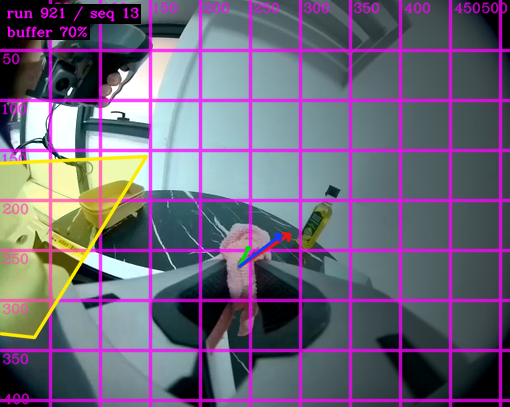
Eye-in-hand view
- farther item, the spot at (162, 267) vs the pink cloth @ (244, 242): The spot at (162, 267)
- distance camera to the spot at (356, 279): 0.285 m
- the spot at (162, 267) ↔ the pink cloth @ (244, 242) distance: 0.201 m
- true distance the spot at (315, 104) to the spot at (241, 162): 0.608 m
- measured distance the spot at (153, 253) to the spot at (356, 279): 0.502 m
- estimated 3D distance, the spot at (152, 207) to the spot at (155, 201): 0.044 m
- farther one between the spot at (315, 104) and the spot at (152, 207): The spot at (315, 104)
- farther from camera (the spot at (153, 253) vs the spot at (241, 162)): The spot at (241, 162)
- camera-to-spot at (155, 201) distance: 0.349 m
